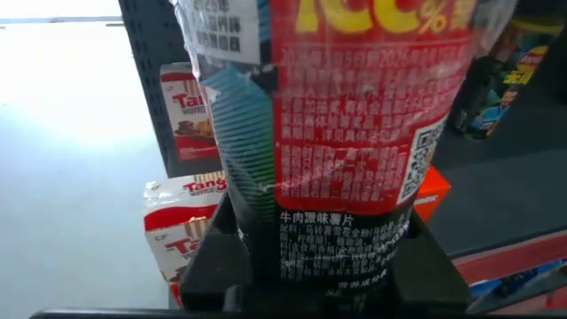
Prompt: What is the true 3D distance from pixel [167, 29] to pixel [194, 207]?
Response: 26.0 centimetres

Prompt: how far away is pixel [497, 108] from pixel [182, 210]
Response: 49.9 centimetres

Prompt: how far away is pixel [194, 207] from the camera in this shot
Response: 21.4 centimetres

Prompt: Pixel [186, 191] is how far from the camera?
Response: 22.5 centimetres

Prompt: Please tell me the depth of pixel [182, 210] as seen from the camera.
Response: 21.2 centimetres

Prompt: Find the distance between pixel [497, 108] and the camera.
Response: 46.7 centimetres

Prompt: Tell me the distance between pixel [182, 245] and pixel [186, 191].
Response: 4.0 centimetres

